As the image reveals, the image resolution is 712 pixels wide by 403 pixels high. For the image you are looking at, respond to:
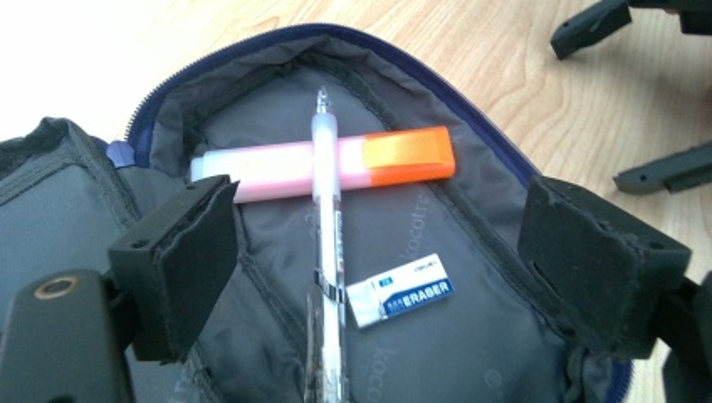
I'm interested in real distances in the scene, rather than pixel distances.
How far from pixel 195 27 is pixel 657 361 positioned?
1.006ft

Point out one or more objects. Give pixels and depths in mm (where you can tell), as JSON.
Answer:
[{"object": "pink-and-orange highlighter", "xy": [395, 158], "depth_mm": 166}, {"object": "clear pen", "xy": [324, 252]}, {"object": "open pencil case", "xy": [471, 345], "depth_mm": 152}]

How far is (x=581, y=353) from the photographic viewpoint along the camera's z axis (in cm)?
14.3

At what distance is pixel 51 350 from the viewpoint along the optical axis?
5.2 cm

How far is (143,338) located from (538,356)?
14.5cm

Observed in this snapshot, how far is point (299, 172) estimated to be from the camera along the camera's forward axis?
16.3 centimetres

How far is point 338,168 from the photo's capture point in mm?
165

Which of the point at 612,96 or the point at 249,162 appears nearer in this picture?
the point at 249,162

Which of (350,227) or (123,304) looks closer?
(123,304)

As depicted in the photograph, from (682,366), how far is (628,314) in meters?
0.010

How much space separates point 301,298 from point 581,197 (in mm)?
114

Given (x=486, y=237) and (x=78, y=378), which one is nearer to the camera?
(x=78, y=378)

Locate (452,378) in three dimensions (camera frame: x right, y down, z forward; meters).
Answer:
(0.039, 0.071, 0.146)

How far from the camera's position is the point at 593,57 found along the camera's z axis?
237mm

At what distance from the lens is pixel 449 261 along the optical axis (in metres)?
0.167

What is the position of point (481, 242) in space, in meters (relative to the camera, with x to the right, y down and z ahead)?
(0.058, 0.019, 0.169)

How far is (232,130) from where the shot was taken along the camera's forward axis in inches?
7.48

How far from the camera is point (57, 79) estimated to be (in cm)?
20.9
